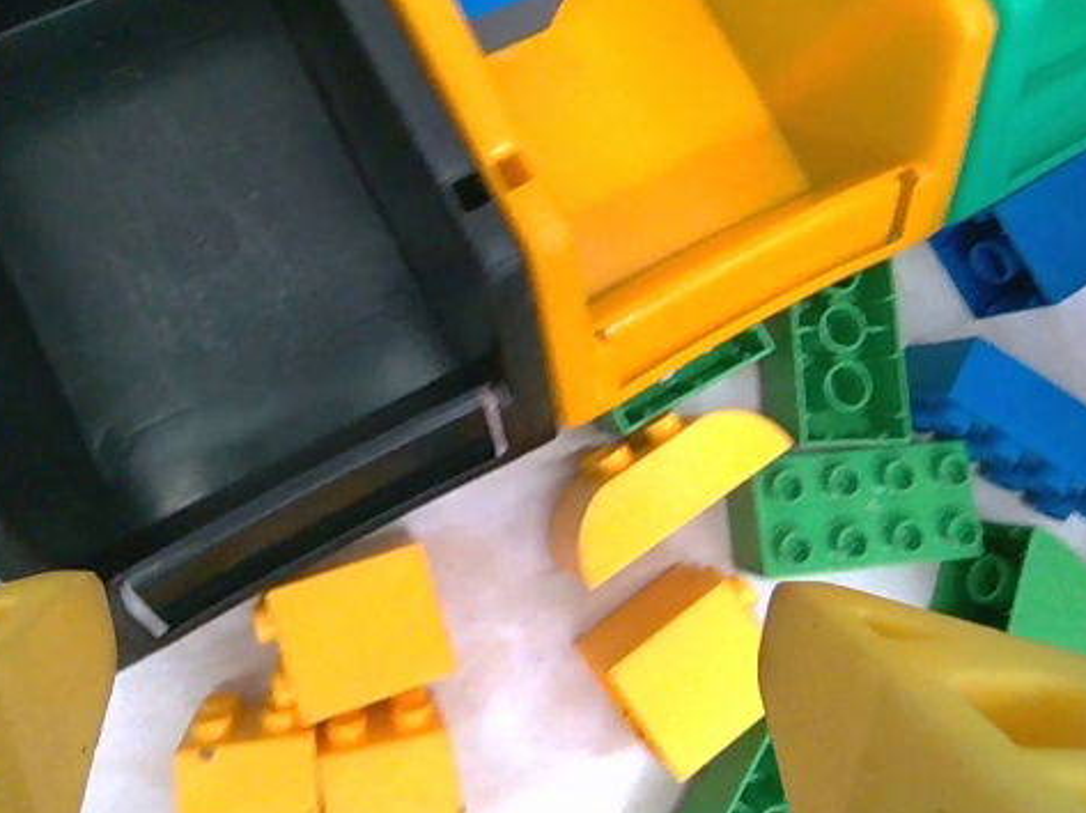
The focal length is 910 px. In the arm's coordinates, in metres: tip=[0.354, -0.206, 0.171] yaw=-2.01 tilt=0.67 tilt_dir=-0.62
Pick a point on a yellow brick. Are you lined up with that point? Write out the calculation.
Yellow brick: at (671, 653)
Going straight down, the gripper lands at: (363, 541)
Gap right in the image ≈ 0.076 m
Gap up in the image ≈ -0.027 m
Image right, in the arm's axes = (cos(yaw), sin(yaw)) = (cos(-2.01), sin(-2.01)) = (-0.425, -0.905)
Image up, in the arm's axes = (-sin(yaw), cos(yaw)) = (0.905, -0.425)
Move = gap right × image right + gap up × image up = 0.076 × (-0.425, -0.905) + (-0.027) × (0.905, -0.425) = (-0.057, -0.057) m
Goal = tip + move = (0.354, -0.206) + (-0.057, -0.057) = (0.297, -0.263) m
Distance to move = √((-0.057)² + (-0.057)²) = 0.081 m
Lined up (within 0.02 m)? 0.081 ≥ 0.02, so no
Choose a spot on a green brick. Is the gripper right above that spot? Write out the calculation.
Green brick: at (896, 504)
Going straight down, the gripper lands at: (363, 541)
Gap right in the image ≈ 0.144 m
Gap up in the image ≈ 0.008 m
Image right, in the arm's axes = (cos(yaw), sin(yaw)) = (cos(-2.01), sin(-2.01)) = (-0.425, -0.905)
Image up, in the arm's axes = (-sin(yaw), cos(yaw)) = (0.905, -0.425)
Move = gap right × image right + gap up × image up = 0.144 × (-0.425, -0.905) + 0.008 × (0.905, -0.425) = (-0.054, -0.134) m
Goal = tip + move = (0.354, -0.206) + (-0.054, -0.134) = (0.300, -0.340) m
Distance to move = √((-0.054)² + (-0.134)²) = 0.144 m
Lined up (within 0.02 m)? 0.144 ≥ 0.02, so no
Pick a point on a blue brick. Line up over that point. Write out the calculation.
Blue brick: at (1038, 442)
Going straight down, the gripper lands at: (363, 541)
Gap right in the image ≈ 0.179 m
Gap up in the image ≈ 0.024 m
Image right, in the arm's axes = (cos(yaw), sin(yaw)) = (cos(-2.01), sin(-2.01)) = (-0.425, -0.905)
Image up, in the arm's axes = (-sin(yaw), cos(yaw)) = (0.905, -0.425)
Move = gap right × image right + gap up × image up = 0.179 × (-0.425, -0.905) + 0.024 × (0.905, -0.425) = (-0.054, -0.172) m
Goal = tip + move = (0.354, -0.206) + (-0.054, -0.172) = (0.300, -0.378) m
Distance to move = √((-0.054)² + (-0.172)²) = 0.180 m
Lined up before moving (within 0.02 m)? 0.180 ≥ 0.02, so no
